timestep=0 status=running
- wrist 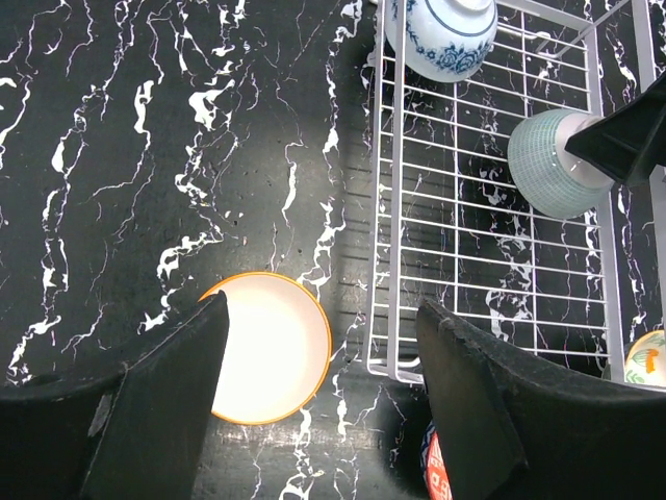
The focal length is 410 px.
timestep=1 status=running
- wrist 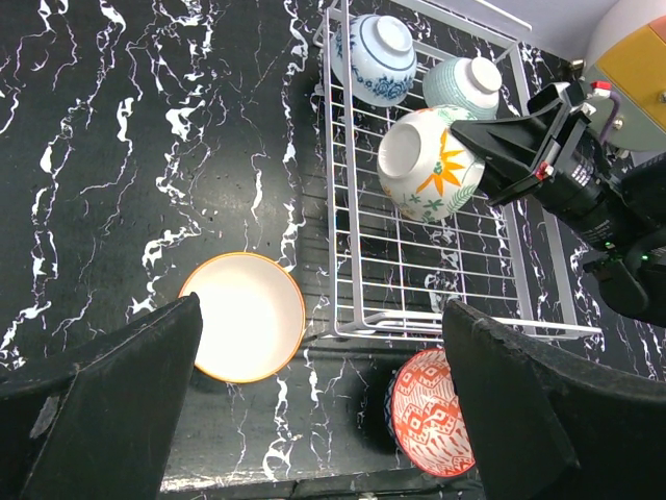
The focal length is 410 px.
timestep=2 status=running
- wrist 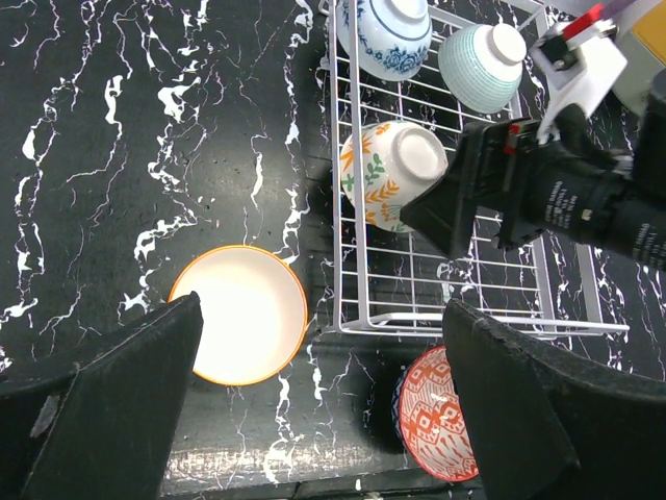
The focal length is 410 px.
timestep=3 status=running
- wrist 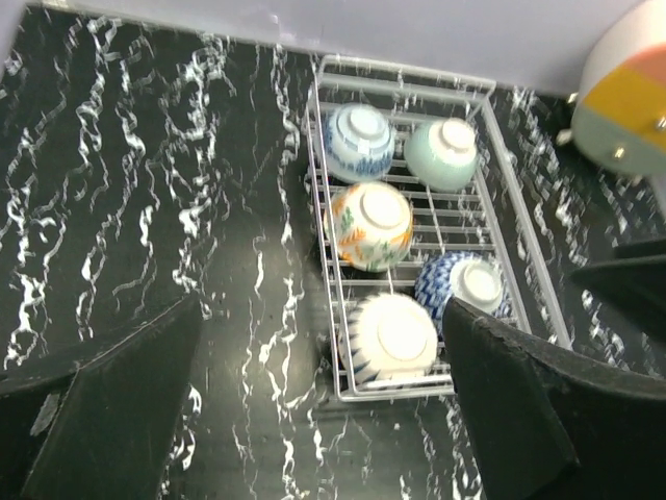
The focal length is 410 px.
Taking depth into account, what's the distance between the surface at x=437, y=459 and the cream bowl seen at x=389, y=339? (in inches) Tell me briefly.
Somewhere around 7.0 inches.
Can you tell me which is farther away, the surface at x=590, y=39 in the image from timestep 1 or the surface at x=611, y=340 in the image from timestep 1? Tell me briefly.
The surface at x=590, y=39 in the image from timestep 1 is farther.
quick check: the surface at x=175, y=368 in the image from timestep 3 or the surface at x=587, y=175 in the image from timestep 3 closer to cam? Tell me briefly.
The nearer one is the surface at x=175, y=368 in the image from timestep 3.
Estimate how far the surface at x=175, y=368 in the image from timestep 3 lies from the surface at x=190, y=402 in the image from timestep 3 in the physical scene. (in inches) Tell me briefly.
13.8 inches or so.
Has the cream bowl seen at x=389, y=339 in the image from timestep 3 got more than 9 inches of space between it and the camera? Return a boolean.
True
